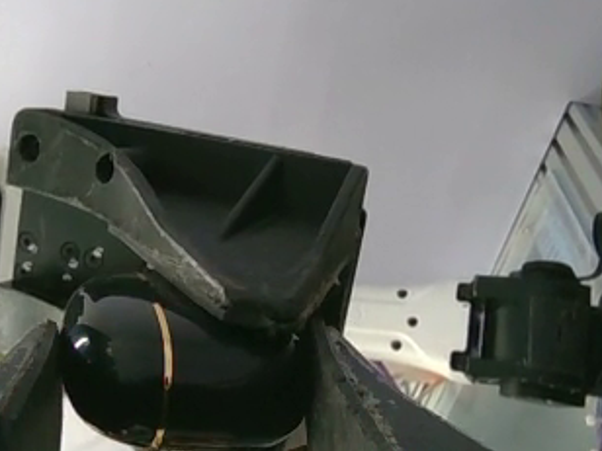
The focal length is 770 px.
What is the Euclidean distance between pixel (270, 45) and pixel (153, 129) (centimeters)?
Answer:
55.0cm.
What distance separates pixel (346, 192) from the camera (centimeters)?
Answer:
18.6cm.
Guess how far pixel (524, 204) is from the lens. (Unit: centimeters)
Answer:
85.1cm.
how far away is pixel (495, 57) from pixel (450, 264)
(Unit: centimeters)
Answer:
25.6cm.
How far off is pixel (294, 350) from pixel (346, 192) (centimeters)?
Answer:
6.0cm.
